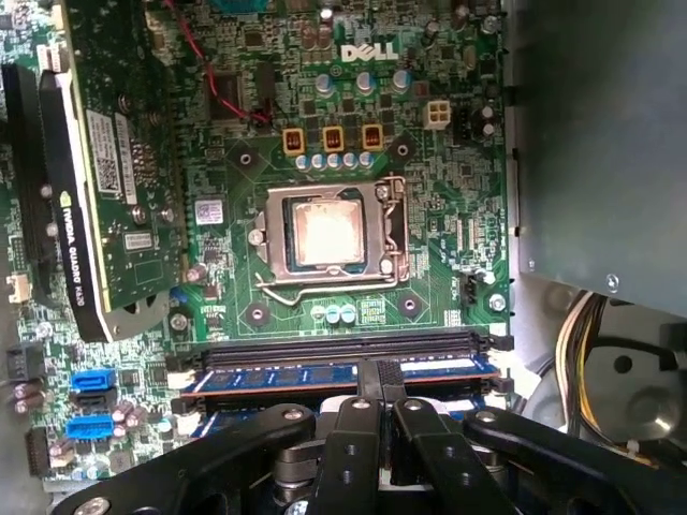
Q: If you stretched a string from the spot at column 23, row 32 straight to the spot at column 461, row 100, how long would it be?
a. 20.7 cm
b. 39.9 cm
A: a
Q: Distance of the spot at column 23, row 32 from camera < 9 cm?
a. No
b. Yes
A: a
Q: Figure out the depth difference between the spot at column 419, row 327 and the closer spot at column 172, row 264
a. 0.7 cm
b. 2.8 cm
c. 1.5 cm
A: b
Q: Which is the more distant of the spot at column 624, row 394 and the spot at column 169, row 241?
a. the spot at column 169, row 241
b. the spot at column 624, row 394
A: b
